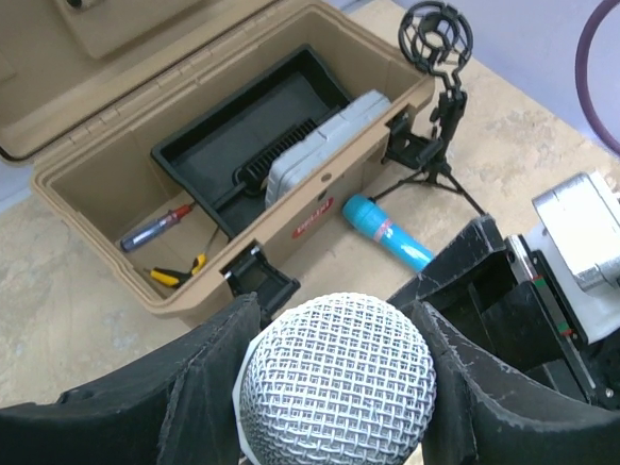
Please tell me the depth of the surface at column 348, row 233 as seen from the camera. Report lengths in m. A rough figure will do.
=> 0.67
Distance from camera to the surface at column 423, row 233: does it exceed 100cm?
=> No
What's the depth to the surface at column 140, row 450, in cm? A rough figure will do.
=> 7
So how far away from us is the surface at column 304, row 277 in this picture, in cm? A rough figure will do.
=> 64
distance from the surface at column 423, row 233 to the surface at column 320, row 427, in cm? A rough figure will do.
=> 59
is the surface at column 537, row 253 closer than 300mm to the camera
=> Yes
